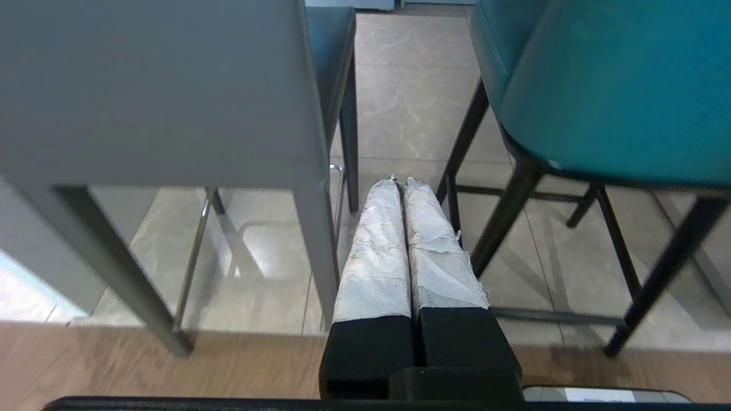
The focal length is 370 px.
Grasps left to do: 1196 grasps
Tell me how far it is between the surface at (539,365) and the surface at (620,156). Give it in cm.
60 cm
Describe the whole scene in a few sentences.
The camera looks down past two gripper fingers with black bases and pale, worn coverings. On either side are tall seats with dark legs and footrests, one seen as a grey back on the left and one in teal on the right. The floor is shiny pale tile, with a wood-look strip nearer the camera.
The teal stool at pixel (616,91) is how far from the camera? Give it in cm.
34 cm
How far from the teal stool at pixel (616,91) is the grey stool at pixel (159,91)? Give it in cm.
42 cm
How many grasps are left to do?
1196 grasps
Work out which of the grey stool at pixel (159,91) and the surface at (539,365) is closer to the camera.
the grey stool at pixel (159,91)
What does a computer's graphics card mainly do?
It produces the images shown on the screen.
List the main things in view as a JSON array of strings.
["grey-backed seat", "teal seat", "gripper fingers", "tiled floor", "wood-look floor strip"]
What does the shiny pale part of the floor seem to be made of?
It seems to be made of glossy ceramic or stone tiles.
